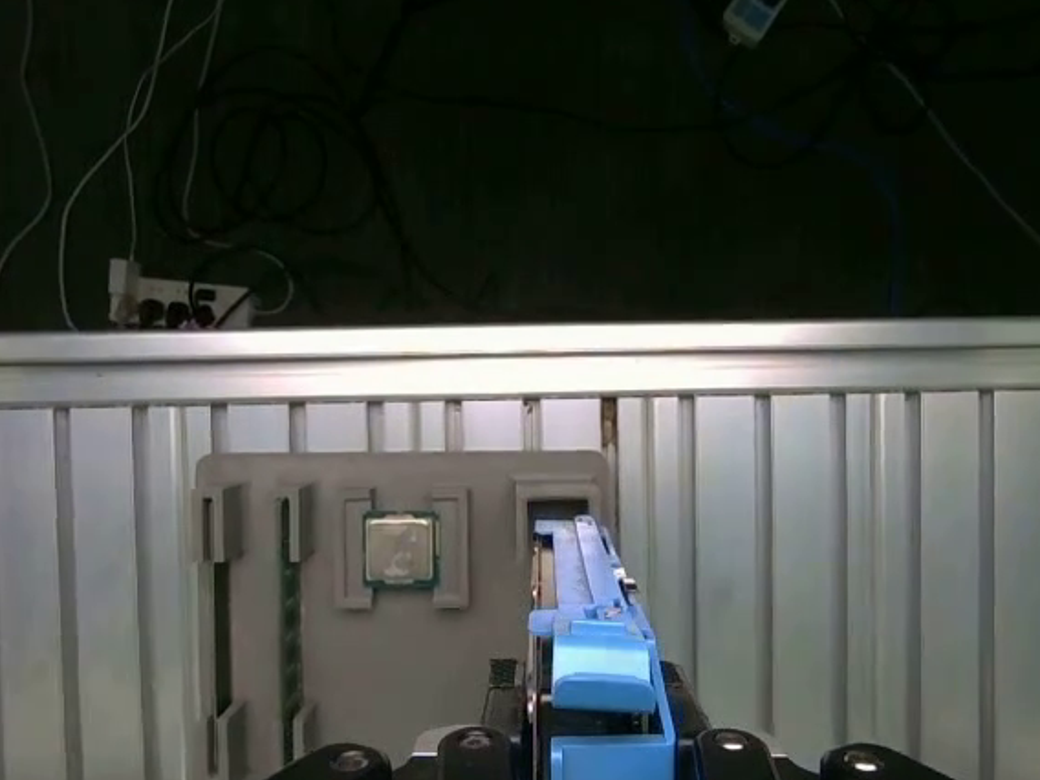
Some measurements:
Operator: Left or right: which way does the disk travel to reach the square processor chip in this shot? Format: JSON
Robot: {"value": "left"}
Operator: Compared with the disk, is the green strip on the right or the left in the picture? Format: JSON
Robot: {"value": "left"}
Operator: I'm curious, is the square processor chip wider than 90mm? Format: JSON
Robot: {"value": false}
